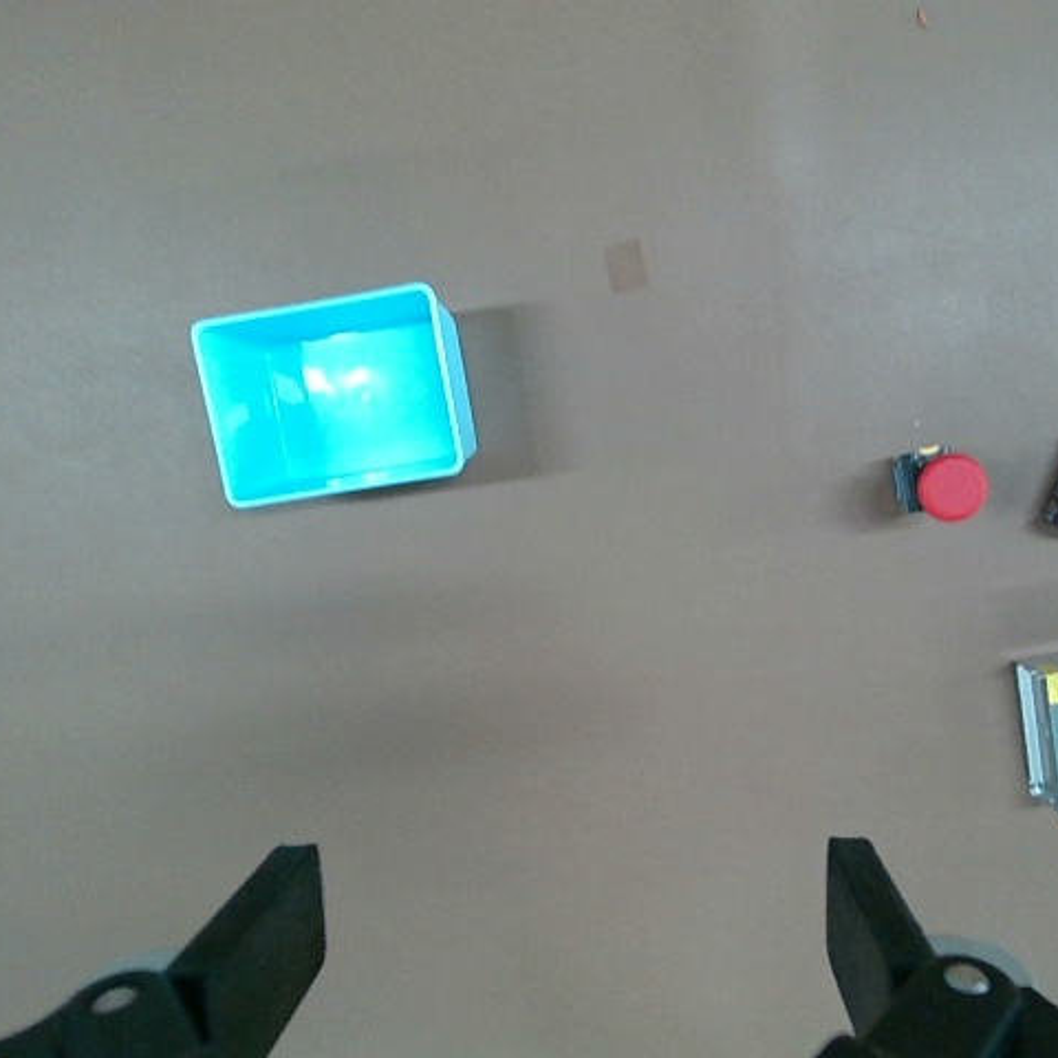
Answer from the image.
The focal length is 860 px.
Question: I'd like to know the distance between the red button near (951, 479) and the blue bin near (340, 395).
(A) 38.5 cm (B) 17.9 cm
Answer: A

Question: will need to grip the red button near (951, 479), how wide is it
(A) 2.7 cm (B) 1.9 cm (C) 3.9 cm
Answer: C

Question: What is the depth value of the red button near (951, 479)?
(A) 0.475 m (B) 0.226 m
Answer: A

